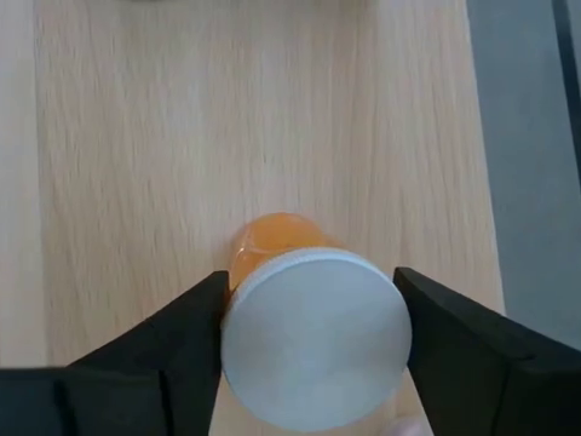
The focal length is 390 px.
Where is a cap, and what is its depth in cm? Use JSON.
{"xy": [316, 345], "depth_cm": 8.7}
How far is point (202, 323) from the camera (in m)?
0.082
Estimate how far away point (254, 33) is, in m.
0.166
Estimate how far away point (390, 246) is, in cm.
17.3
